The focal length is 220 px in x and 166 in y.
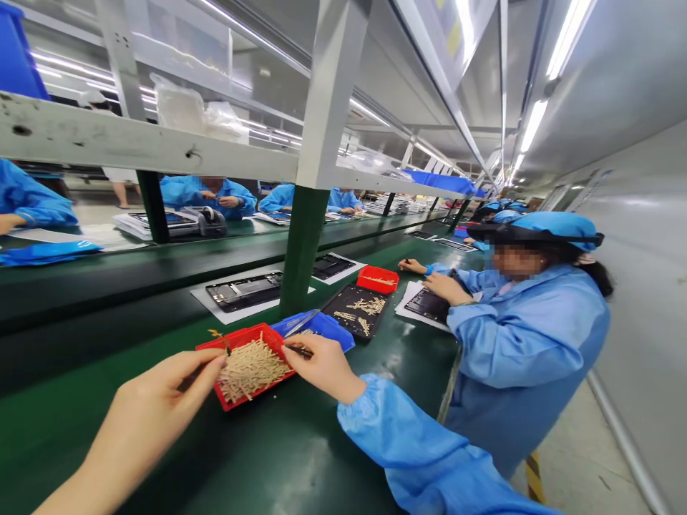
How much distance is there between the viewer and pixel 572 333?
42.1cm

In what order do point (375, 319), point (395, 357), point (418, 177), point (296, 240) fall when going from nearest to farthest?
1. point (296, 240)
2. point (395, 357)
3. point (375, 319)
4. point (418, 177)

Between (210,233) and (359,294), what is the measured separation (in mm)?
766

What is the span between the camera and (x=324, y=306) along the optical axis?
1.967ft

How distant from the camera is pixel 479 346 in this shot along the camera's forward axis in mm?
432

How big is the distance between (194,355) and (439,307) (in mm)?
656

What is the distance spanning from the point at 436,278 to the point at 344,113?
1.714 feet

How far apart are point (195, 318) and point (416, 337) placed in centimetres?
52.3

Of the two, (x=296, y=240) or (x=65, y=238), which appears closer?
(x=296, y=240)

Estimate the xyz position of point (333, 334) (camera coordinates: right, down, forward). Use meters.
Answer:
(-0.021, 0.215, 0.469)

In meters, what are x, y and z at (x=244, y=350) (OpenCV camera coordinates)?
(-0.186, 0.231, 0.417)

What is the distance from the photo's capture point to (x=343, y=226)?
1.766 metres

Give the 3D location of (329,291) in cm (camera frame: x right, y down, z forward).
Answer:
(-4.2, 13.9, 68.2)

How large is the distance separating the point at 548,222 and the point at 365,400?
61.4cm

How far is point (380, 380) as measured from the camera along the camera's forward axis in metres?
0.315

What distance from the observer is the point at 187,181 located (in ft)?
3.677

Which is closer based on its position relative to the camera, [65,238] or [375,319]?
[375,319]

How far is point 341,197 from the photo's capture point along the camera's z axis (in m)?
2.299

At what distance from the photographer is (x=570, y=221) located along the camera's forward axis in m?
0.515

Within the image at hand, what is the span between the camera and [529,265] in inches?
22.97

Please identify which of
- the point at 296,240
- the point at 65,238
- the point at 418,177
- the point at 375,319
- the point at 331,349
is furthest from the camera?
the point at 418,177

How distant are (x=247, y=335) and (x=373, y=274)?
47.9cm
